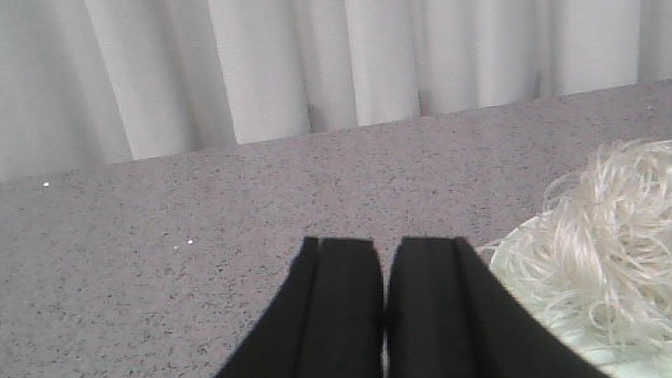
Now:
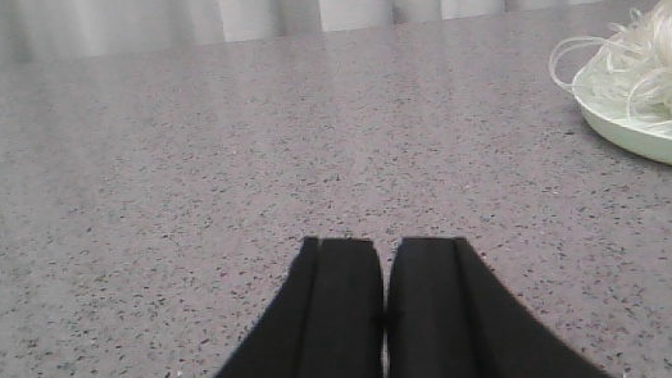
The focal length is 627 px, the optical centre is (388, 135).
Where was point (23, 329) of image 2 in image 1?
out of view
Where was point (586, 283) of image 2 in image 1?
out of view
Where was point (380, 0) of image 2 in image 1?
[294, 107]
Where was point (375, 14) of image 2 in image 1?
[290, 122]
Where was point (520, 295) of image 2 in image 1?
out of view
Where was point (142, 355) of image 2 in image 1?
out of view
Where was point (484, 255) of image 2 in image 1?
out of view
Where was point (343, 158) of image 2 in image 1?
hidden
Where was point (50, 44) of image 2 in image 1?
out of view
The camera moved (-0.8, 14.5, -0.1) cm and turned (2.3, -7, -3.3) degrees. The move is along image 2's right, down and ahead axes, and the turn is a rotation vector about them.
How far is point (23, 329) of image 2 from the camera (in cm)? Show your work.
In image 1: out of view, so can't triangulate
Depth by eye ≈ 26.1 cm
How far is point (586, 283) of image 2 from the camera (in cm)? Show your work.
In image 1: out of view, so can't triangulate
Depth by eye ≈ 24.4 cm
